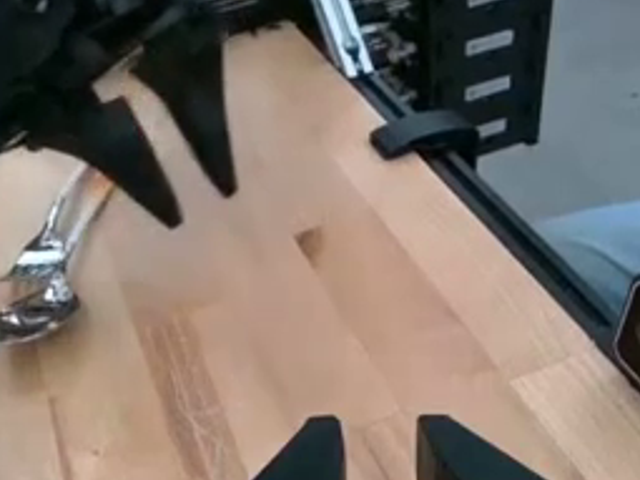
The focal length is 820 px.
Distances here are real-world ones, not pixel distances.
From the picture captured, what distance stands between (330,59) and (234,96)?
7.4 cm

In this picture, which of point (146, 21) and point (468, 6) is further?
point (468, 6)

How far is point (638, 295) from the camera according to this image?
0.309 meters

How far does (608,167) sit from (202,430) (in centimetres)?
157.3

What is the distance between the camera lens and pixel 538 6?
69.0 centimetres

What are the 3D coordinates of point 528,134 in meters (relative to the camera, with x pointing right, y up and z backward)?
(0.188, 0.095, -0.753)

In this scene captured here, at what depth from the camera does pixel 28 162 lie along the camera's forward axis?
20.14 inches

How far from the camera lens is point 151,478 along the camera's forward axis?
1.044 ft

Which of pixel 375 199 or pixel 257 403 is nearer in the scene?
pixel 257 403

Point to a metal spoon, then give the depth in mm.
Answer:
(28,320), 385 mm

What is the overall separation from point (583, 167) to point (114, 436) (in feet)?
5.168

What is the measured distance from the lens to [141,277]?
415mm

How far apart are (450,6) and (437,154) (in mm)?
241

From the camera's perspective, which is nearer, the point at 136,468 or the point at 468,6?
the point at 136,468

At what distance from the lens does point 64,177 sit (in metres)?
0.495

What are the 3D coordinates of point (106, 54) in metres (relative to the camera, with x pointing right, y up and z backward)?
(-0.095, 0.082, -0.365)

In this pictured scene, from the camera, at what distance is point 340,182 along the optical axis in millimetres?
460

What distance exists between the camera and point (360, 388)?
1.126 ft
